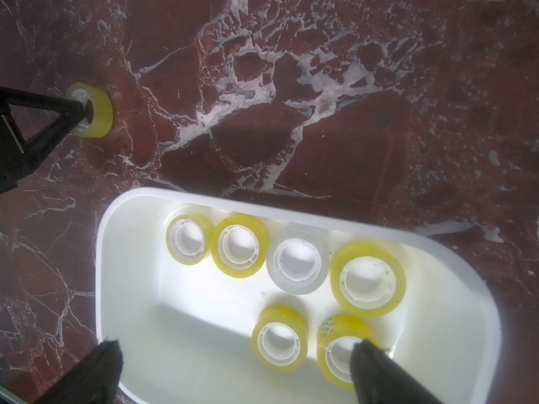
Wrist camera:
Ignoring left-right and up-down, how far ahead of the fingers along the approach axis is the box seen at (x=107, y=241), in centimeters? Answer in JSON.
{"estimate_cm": 9.5}
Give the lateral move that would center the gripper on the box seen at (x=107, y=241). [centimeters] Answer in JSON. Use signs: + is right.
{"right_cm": -9.8}
